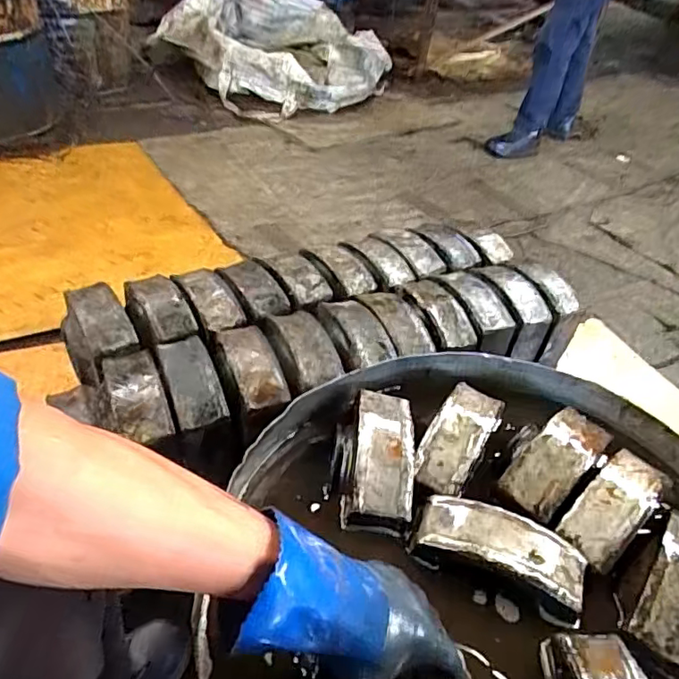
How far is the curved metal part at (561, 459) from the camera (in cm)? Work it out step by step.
Edge pixels: (586, 418), (517, 505)
Actual size ≈ 12.3 cm
Apparent size = sqrt((586 - 517)^2 + (505 - 418)^2) = 111 px
Focal length ≈ 560 px
Distance = focal length * actual size / apparent size = 560 * 12.3 / 111 = 62.1 cm
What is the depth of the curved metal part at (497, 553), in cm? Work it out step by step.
Edge pixels: (417, 510), (583, 592)
Actual size ≈ 18.0 cm
Apparent size = sqrt((583 - 417)^2 + (592 - 510)^2) = 185 px
Distance = focal length * actual size / apparent size = 560 * 18.0 / 185 = 54.5 cm
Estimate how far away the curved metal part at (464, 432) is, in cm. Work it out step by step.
Edge pixels: (482, 393), (429, 488)
Actual size ≈ 12.4 cm
Apparent size = sqrt((482 - 429)^2 + (488 - 393)^2) = 109 px
Distance = focal length * actual size / apparent size = 560 * 12.4 / 109 = 63.7 cm
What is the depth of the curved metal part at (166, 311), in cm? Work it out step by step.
Edge pixels: (146, 278), (171, 342)
Actual size ≈ 10.1 cm
Apparent size = sqrt((171 - 146)^2 + (342 - 278)^2) = 69 px
Distance = focal length * actual size / apparent size = 560 * 10.1 / 69 = 82.0 cm
